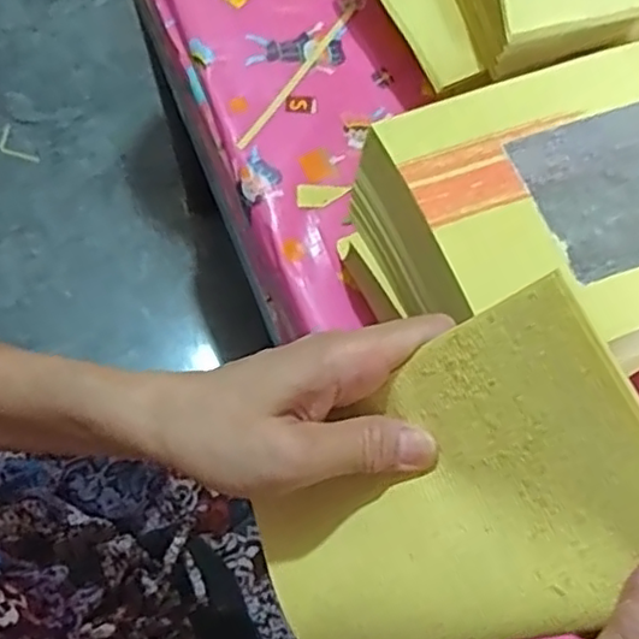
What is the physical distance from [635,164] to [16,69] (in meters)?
1.309

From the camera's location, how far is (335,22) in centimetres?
58.8

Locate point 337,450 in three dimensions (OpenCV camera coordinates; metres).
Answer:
(0.007, 0.048, 0.265)

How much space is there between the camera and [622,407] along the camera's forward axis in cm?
23.5

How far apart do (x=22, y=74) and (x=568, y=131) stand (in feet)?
4.176

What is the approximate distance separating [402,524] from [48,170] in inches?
48.58

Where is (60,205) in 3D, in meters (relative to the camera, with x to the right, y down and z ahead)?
(-0.450, -0.197, 1.297)

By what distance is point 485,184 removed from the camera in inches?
15.74

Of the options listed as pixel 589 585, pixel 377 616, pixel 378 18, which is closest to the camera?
pixel 589 585

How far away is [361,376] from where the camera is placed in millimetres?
272

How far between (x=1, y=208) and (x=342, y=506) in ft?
3.831

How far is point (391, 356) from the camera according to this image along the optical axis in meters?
0.273

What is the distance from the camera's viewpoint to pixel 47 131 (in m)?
1.388

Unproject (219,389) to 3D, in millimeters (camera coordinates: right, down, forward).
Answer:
(-36, 26, 269)

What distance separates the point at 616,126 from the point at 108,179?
1.080 m

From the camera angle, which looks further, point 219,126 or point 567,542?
point 219,126

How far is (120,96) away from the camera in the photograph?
140.5cm

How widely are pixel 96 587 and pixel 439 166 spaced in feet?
1.006

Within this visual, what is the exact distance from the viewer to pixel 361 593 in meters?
0.284

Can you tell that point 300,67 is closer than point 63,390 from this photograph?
No

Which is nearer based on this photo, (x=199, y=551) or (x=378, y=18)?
(x=199, y=551)

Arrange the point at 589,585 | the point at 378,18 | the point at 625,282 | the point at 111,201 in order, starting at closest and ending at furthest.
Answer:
the point at 589,585, the point at 625,282, the point at 378,18, the point at 111,201

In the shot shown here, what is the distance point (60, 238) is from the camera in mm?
1297
